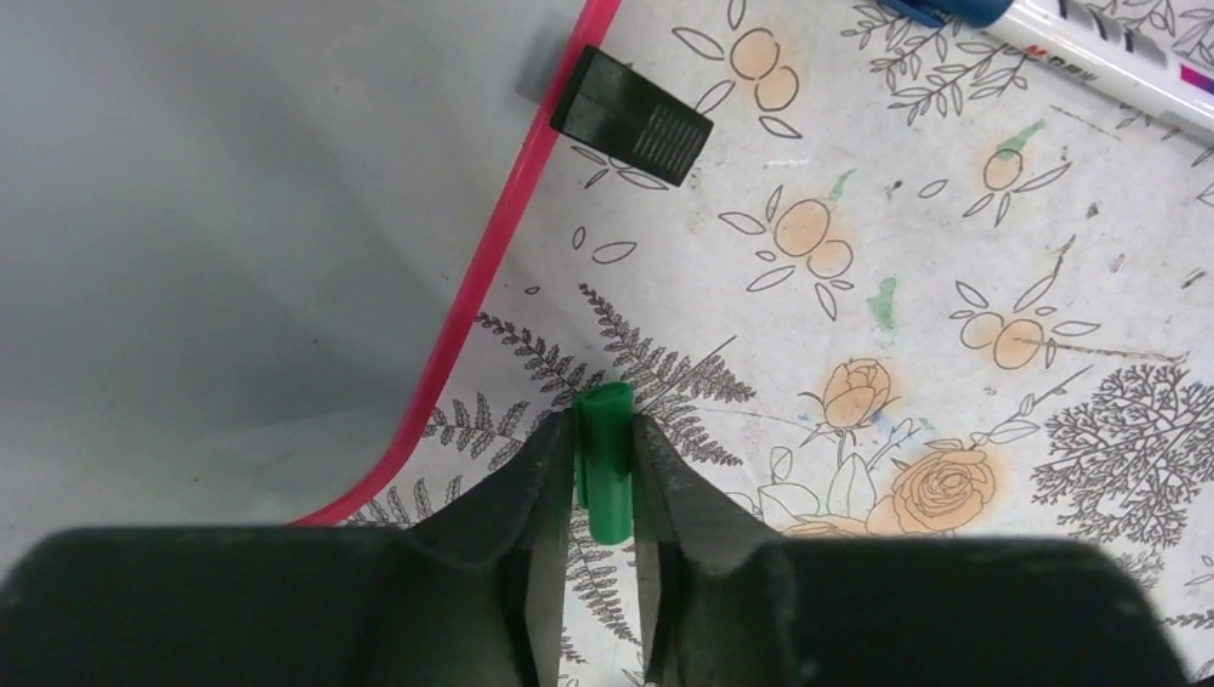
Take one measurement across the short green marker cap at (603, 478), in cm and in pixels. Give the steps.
Physical size ~ 4.1 cm
Edges: (603, 384), (603, 544)
Size in pixels = 544 - 384 = 160 px
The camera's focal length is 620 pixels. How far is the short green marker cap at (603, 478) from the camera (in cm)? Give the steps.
Depth = focal length * physical size / size in pixels = 620 * 4.1 / 160 = 15.9 cm
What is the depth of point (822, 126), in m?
0.12
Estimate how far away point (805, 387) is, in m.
0.15
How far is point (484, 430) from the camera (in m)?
0.15
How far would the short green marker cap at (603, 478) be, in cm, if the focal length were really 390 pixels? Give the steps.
Depth = focal length * physical size / size in pixels = 390 * 4.1 / 160 = 10.0 cm
